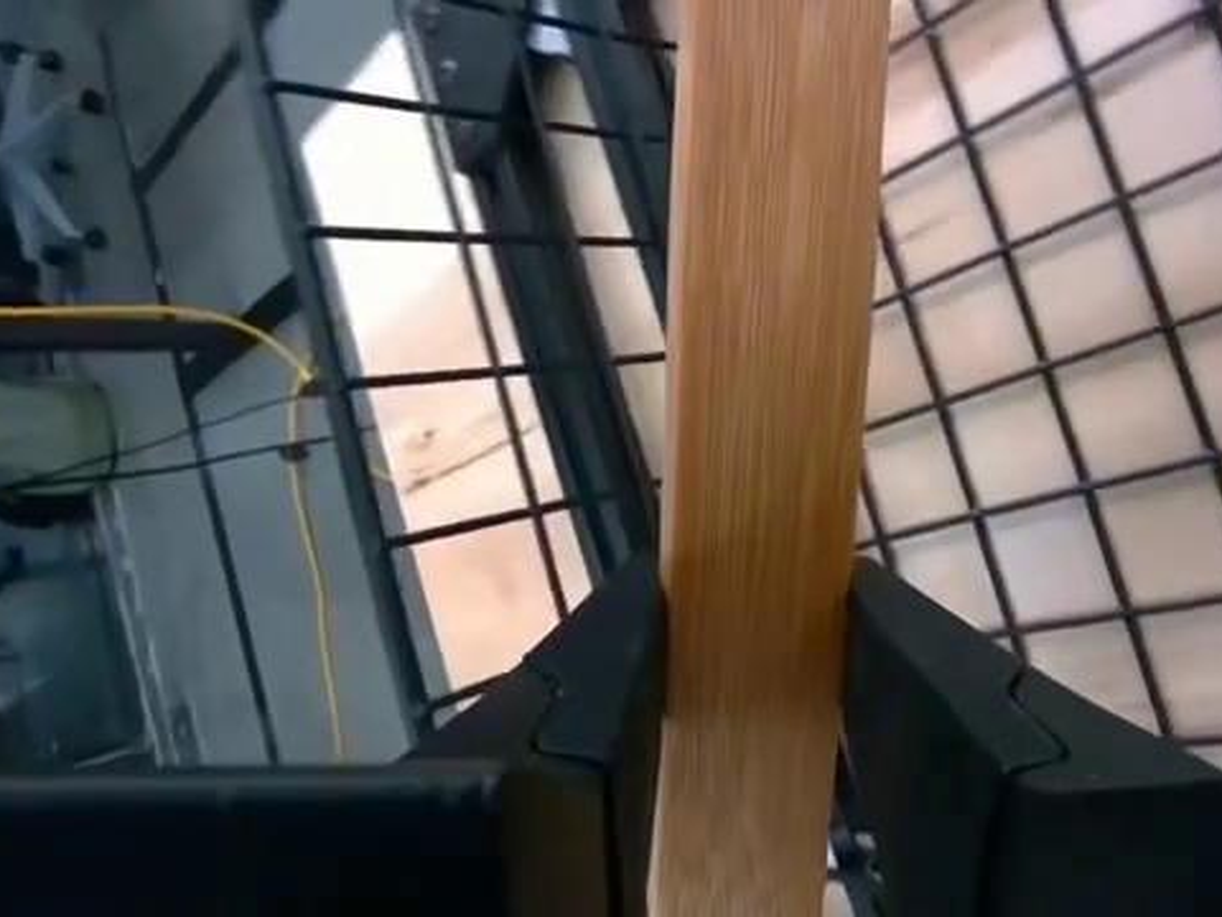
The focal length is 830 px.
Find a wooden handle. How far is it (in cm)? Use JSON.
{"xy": [780, 85], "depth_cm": 8.6}
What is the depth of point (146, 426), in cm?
250.0
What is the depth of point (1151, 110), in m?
0.168
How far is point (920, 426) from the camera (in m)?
0.205
